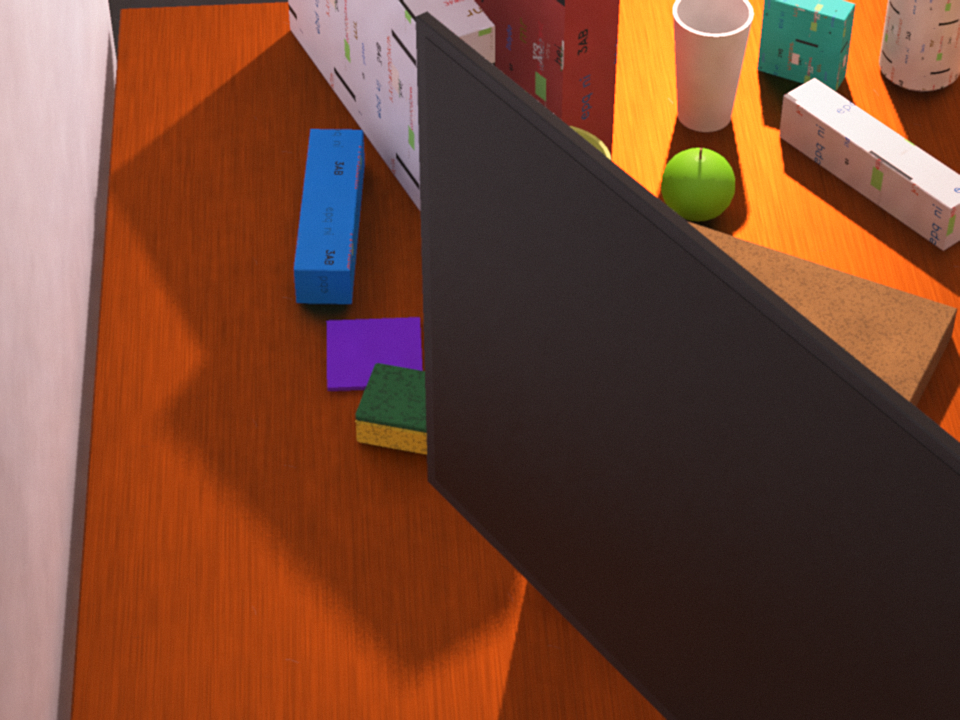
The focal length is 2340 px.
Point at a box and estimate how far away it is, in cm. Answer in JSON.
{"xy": [874, 161], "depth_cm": 190.6}
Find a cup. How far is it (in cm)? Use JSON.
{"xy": [709, 59], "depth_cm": 193.2}
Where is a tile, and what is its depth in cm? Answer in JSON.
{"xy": [369, 349], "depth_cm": 180.8}
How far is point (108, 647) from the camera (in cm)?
161.0
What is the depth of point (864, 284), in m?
1.82
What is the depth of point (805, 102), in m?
1.95
